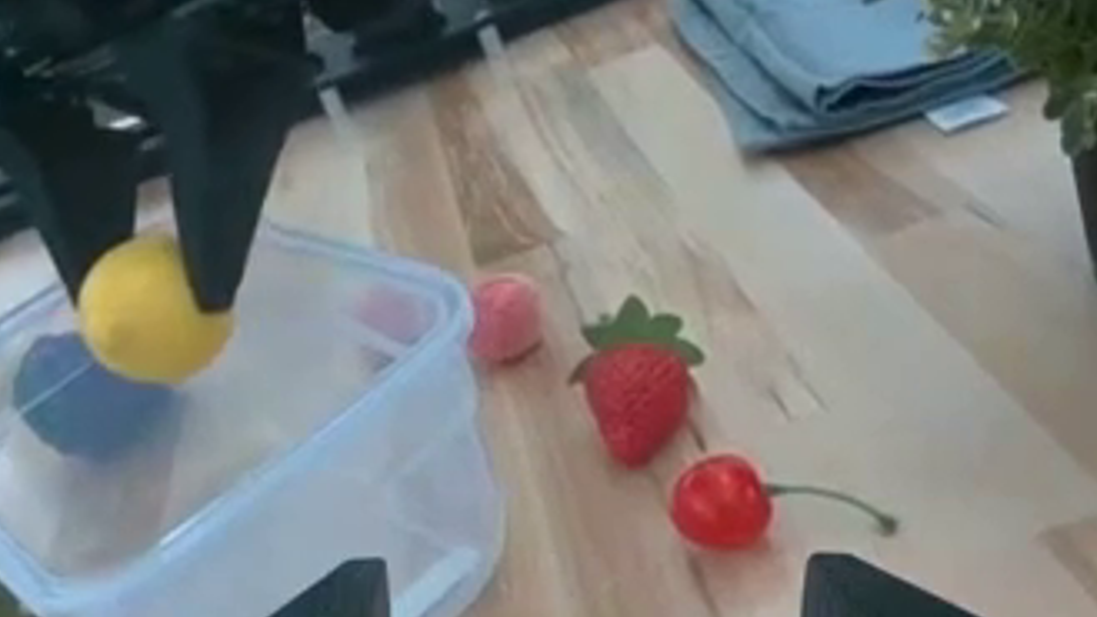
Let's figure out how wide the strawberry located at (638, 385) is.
About 3.5 cm.
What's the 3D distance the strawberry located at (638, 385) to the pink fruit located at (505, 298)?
About 8.4 cm.
